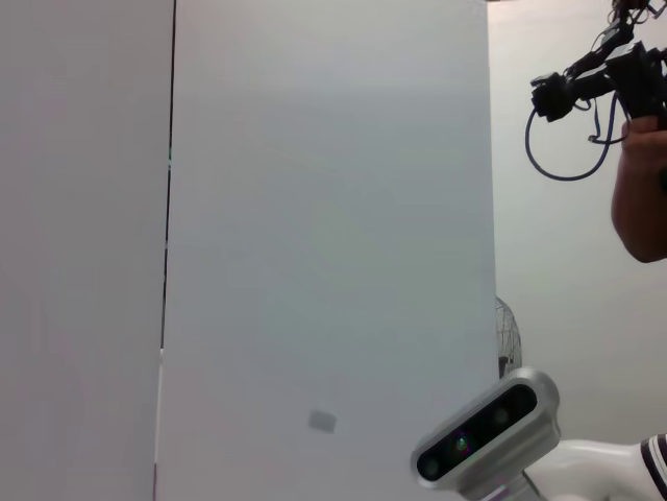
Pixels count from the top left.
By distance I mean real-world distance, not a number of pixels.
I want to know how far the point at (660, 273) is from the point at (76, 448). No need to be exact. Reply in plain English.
About 2409mm apart.

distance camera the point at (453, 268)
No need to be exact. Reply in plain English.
It's about 751mm away.

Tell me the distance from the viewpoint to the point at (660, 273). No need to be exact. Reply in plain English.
It's 2482mm away.

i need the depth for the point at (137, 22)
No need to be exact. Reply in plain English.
Roughly 761mm from the viewpoint.

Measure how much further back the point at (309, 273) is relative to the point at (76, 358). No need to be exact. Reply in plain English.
148mm farther.

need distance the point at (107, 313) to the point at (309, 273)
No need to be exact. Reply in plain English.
They're about 236mm apart.

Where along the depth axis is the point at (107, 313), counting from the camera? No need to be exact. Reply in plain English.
It's 689mm away.

